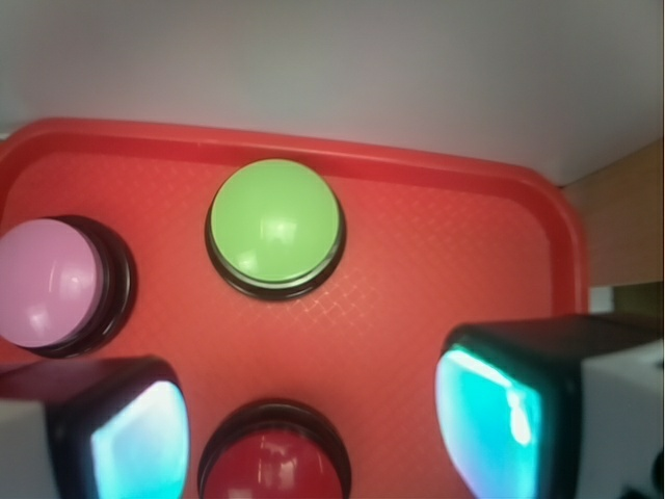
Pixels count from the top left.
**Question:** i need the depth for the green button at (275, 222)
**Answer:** ~8 in.

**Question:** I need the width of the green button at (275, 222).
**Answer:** ~3 in.

